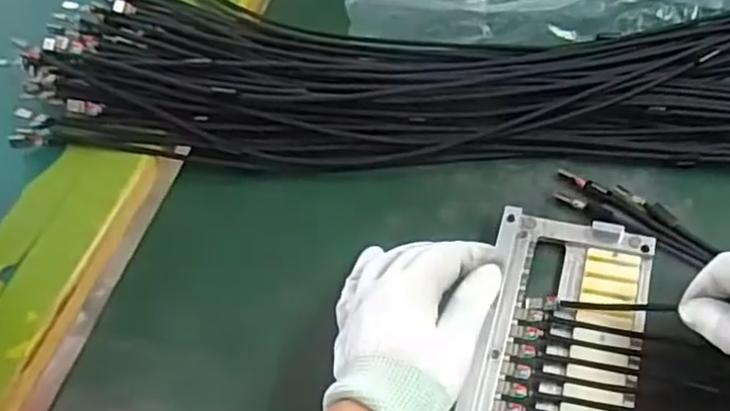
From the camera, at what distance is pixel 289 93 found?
1.636 ft

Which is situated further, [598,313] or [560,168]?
[560,168]

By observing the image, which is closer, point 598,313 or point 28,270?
point 598,313

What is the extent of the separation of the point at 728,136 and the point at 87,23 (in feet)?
1.557

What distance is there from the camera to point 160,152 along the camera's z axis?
513 mm

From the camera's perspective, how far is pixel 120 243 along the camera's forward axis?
1.564ft

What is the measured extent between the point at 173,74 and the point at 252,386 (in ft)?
0.761

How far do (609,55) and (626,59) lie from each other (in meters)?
0.015

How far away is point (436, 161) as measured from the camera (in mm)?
479

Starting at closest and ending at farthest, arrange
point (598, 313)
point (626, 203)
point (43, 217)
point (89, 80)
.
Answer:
point (598, 313), point (626, 203), point (43, 217), point (89, 80)

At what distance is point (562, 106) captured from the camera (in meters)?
0.457

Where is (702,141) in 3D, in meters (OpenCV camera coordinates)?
(0.235, -0.046, 0.439)

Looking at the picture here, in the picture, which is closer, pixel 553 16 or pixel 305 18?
pixel 553 16

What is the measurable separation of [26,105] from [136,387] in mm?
223

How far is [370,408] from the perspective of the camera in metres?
0.312

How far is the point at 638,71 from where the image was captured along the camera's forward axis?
45.3 centimetres

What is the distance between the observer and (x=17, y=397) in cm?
42.2

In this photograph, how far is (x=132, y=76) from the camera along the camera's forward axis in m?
0.516

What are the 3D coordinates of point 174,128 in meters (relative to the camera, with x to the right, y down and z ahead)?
(-0.127, -0.051, 0.507)

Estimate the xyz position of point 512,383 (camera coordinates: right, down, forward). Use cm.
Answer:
(8.5, 10.2, 36.7)

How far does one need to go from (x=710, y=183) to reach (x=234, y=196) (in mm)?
327

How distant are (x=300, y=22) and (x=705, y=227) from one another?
13.68 inches

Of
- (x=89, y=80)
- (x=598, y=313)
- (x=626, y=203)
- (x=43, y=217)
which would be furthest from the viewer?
(x=89, y=80)
